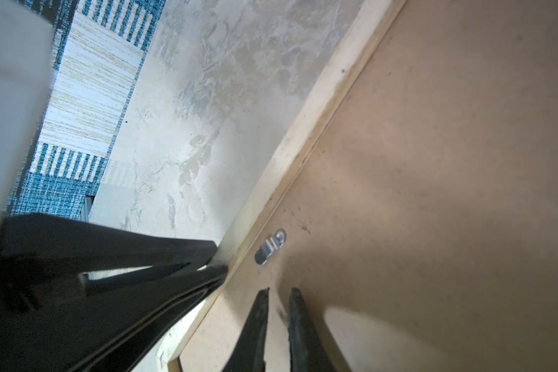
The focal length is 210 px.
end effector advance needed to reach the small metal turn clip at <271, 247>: 3.6 centimetres
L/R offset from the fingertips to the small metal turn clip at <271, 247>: left: 0.3 centimetres
